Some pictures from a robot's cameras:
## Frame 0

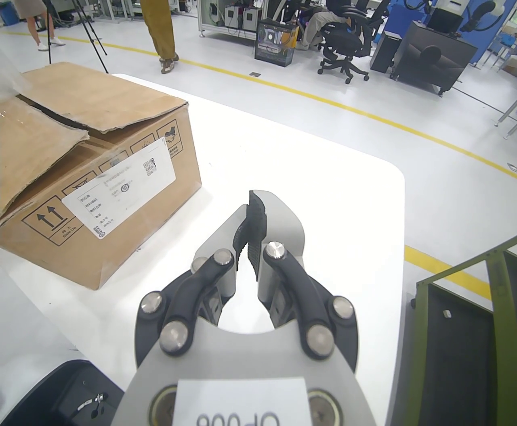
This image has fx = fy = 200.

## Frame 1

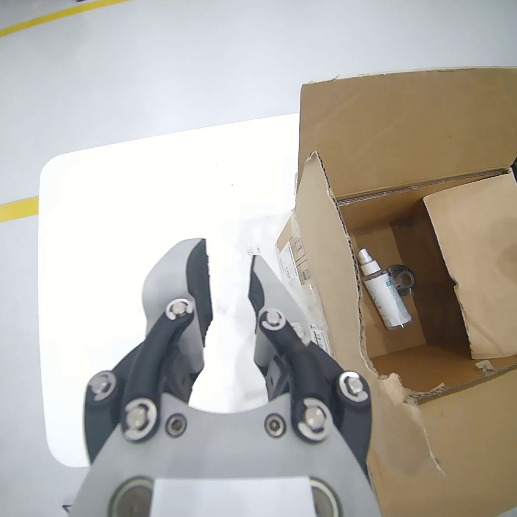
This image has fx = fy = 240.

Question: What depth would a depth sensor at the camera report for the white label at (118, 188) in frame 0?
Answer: About 8.7 in

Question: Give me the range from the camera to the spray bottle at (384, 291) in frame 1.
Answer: About 14.6 in

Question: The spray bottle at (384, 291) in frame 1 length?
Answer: About 5.5 in

